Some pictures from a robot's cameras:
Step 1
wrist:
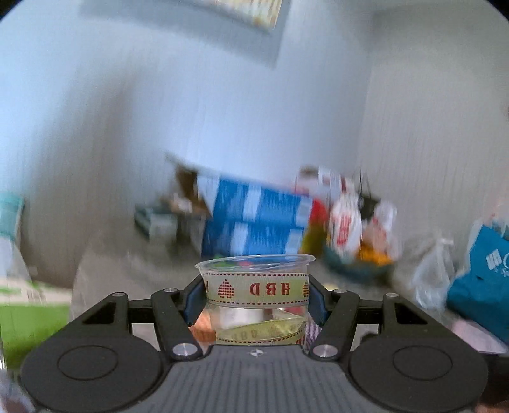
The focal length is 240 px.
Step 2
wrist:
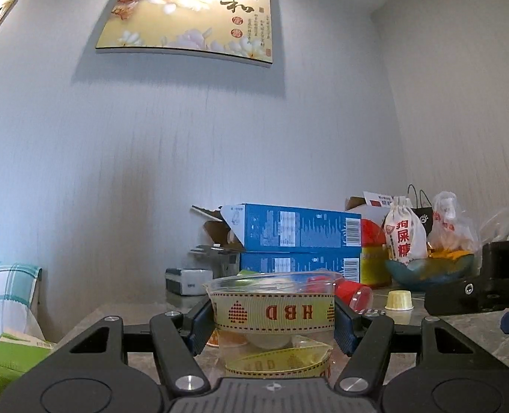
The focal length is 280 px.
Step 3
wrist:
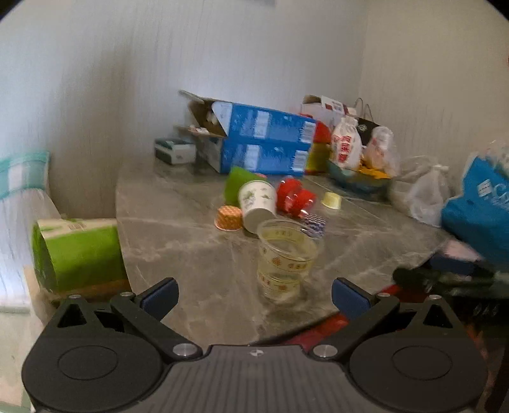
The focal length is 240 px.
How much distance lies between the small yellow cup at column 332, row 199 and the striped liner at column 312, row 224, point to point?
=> Approximately 18.4 cm
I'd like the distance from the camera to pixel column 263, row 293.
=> Approximately 26.7 cm
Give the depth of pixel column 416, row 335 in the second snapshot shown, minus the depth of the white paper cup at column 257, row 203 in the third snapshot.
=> -28.6 cm
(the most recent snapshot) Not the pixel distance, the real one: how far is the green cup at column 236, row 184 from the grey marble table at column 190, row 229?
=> Approximately 13.6 cm
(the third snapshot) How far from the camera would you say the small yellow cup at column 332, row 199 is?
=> Approximately 54.8 cm
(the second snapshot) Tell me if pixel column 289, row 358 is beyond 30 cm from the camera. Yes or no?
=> No
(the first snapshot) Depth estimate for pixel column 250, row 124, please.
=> Approximately 79.8 cm
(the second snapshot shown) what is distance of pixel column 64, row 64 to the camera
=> Approximately 74.1 cm
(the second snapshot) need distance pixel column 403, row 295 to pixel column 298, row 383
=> Approximately 40.1 cm
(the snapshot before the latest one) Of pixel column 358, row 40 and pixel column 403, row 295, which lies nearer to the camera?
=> Pixel column 403, row 295
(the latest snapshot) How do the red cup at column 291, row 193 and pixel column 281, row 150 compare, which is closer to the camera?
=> The red cup at column 291, row 193
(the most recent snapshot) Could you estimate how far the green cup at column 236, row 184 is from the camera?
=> Approximately 45.3 cm
